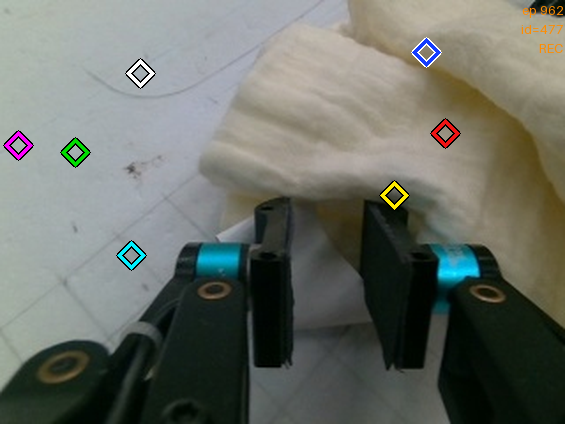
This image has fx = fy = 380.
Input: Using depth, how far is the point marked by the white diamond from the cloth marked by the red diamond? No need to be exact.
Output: 13 cm
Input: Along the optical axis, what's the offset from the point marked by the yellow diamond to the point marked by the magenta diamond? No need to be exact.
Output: 5 cm
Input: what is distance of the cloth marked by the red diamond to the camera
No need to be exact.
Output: 10 cm
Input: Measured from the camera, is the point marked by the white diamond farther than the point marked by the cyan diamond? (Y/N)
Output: Y
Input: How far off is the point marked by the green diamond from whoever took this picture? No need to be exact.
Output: 14 cm
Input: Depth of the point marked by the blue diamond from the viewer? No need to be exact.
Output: 10 cm
